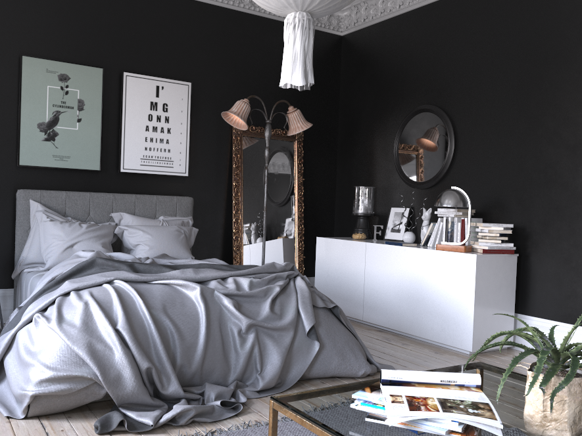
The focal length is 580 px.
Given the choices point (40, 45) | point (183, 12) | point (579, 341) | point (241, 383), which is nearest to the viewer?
point (241, 383)

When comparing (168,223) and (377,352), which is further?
(168,223)

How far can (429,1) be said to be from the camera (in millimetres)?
6349

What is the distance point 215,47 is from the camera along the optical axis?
677 centimetres

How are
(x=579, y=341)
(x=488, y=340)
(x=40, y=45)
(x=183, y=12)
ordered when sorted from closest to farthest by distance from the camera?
(x=488, y=340) < (x=579, y=341) < (x=40, y=45) < (x=183, y=12)

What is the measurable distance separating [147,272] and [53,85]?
2679 millimetres

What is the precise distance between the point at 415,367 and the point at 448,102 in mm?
2937

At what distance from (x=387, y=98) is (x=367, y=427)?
222 inches

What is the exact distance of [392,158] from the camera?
269 inches

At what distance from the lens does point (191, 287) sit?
3.90m

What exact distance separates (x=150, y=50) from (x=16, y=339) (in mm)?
3783

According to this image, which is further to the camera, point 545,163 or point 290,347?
point 545,163

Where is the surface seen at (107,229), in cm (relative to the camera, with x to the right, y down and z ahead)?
(-177, 11, 565)

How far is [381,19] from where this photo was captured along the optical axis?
277 inches

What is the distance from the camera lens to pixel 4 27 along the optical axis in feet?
18.4

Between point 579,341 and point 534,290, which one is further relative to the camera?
point 534,290

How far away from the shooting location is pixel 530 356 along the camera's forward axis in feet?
16.6

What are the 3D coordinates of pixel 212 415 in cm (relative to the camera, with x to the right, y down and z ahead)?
(-45, 114, 334)

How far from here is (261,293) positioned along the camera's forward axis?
4.10m

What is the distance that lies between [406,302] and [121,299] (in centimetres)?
297

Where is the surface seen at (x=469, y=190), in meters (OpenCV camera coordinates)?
(1.80, -0.28, 5.85)

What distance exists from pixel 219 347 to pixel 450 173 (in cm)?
340

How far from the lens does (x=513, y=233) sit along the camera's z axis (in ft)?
17.7
